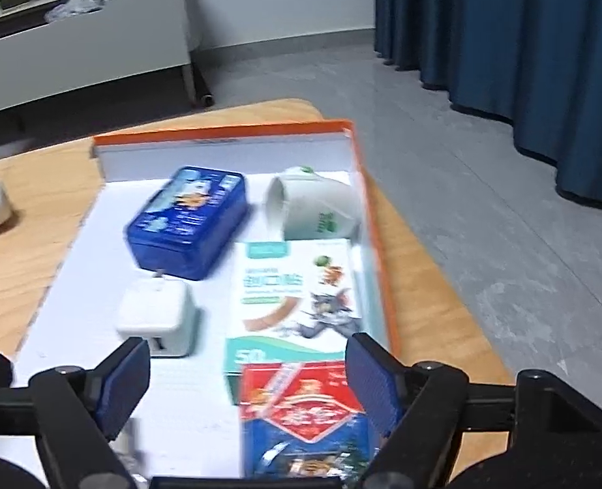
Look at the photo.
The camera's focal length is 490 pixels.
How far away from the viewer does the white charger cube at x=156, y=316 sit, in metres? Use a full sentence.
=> The white charger cube at x=156, y=316 has a depth from the camera of 0.255 metres.
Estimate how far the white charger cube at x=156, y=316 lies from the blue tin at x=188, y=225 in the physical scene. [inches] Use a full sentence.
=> The segment joining the blue tin at x=188, y=225 and the white charger cube at x=156, y=316 has a length of 3.0 inches.
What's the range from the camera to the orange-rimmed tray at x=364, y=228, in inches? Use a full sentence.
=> Looking through the camera, the orange-rimmed tray at x=364, y=228 is about 12.0 inches away.
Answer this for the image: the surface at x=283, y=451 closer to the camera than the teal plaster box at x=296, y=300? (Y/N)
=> Y
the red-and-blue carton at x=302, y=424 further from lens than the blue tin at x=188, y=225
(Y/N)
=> N
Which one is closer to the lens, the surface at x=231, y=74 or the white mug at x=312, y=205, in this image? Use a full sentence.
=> Between the surface at x=231, y=74 and the white mug at x=312, y=205, the one closer to the camera is the white mug at x=312, y=205.
